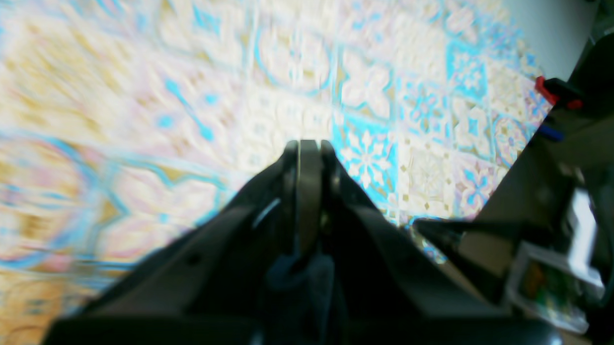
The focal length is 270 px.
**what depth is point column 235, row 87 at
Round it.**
About 10 in.

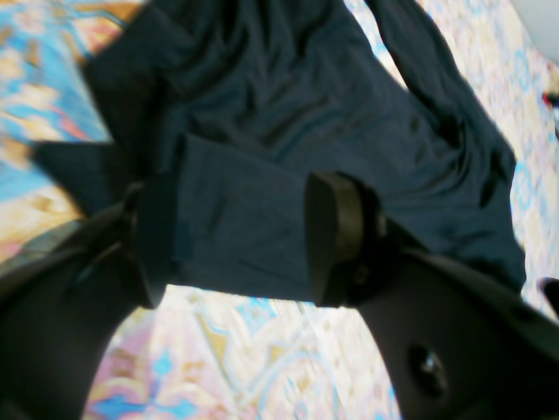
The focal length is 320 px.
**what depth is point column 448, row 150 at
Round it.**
About 16 in.

